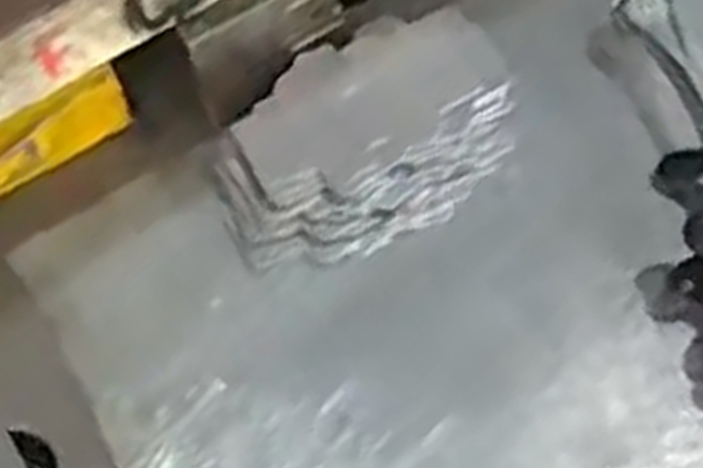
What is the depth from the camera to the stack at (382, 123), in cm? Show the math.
Edge pixels: (224, 206), (512, 75)
Actual span parallel to the image plane ≈ 14.4 cm
Span in pixels = sqrt((512 - 224)^2 + (206 - 75)^2) = 316 px
Focal length ≈ 1400 px
Depth = focal length * actual span / span in pixels = 1400 * 14.4 / 316 = 63.8 cm
